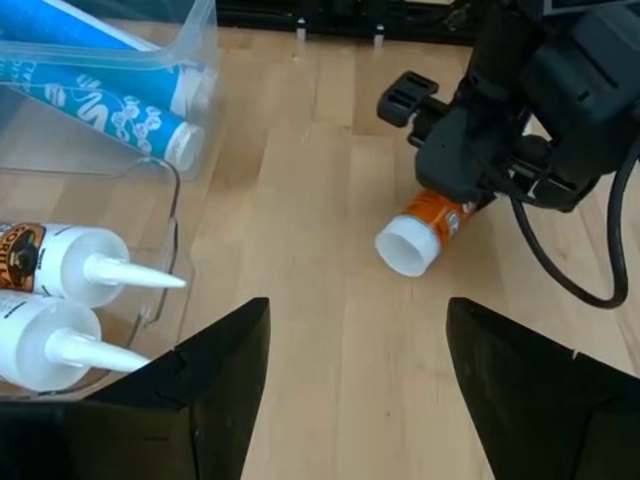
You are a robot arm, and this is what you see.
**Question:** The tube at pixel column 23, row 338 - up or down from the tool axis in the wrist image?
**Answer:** Needs to go down.

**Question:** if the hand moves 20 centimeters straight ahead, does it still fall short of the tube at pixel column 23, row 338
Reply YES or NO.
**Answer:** NO

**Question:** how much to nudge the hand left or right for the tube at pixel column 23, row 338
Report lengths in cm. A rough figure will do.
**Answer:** Around 17 centimeters left.

